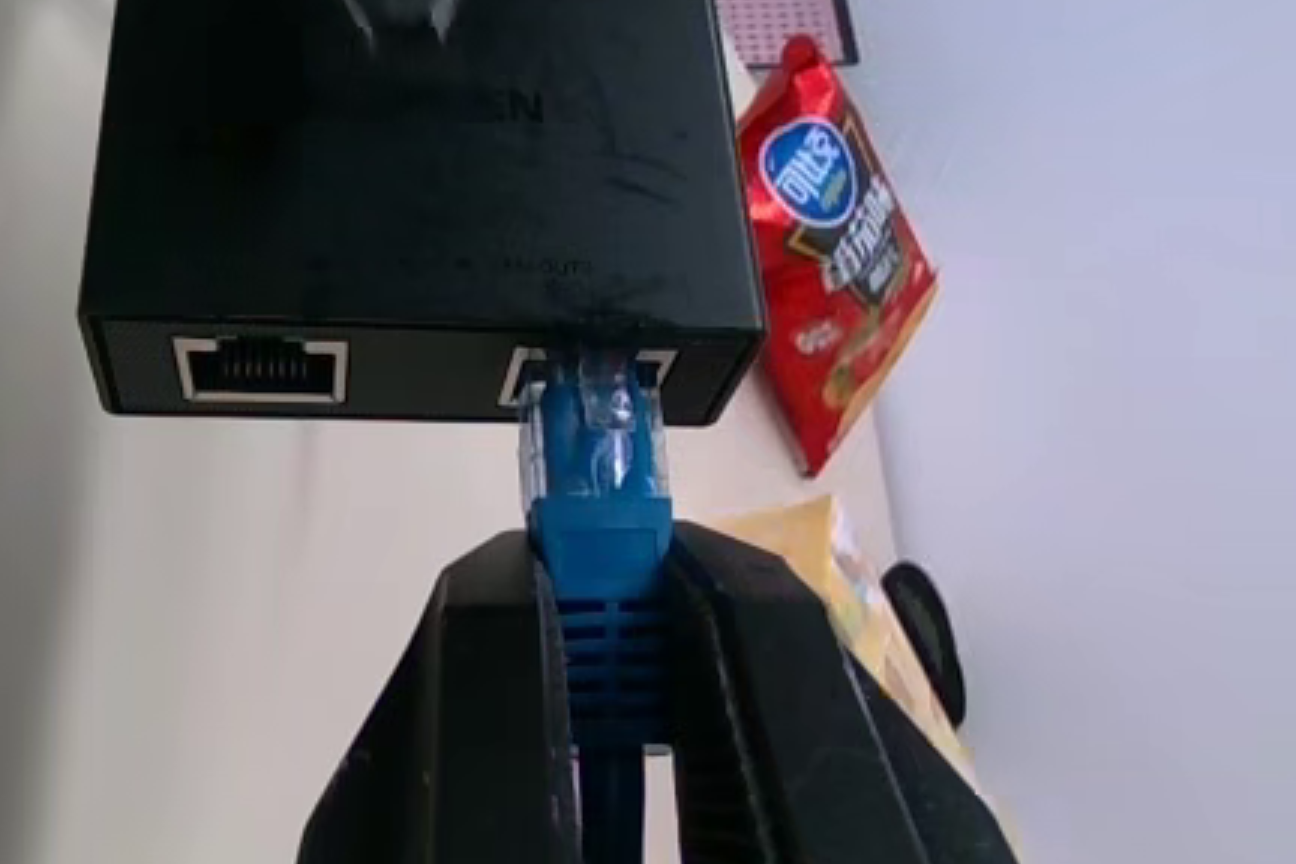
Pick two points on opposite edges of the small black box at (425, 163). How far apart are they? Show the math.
Real span ≈ 6.2 cm
Endpoints: (97, 157), (736, 170)
Span in the image = √((736 - 97)² + (170 - 157)²) = 639 px
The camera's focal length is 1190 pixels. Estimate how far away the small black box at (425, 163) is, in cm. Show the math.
Distance = focal length × real span / span in the image = 1190 × 6.2 / 639 = 11.5 cm
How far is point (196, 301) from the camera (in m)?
0.106
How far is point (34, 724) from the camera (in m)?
0.203
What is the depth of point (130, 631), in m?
0.227
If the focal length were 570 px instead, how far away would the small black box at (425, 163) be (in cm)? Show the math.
Distance = focal length × real span / span in the image = 570 × 6.2 / 639 = 5.5 cm
